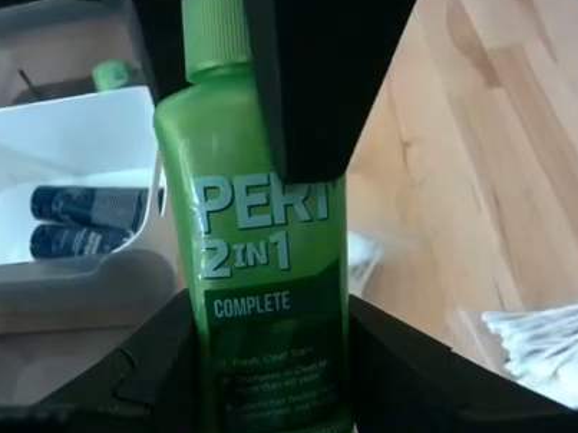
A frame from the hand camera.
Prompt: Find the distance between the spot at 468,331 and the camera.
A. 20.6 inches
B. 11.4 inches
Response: B. 11.4 inches

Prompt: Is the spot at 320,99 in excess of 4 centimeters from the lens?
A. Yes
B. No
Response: A. Yes

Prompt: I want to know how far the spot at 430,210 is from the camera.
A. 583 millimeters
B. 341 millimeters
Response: B. 341 millimeters

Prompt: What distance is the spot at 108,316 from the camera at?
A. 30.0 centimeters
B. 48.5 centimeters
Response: A. 30.0 centimeters

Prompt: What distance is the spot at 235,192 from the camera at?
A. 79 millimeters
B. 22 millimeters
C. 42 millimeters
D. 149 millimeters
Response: A. 79 millimeters

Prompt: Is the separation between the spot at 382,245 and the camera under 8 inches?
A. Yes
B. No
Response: B. No

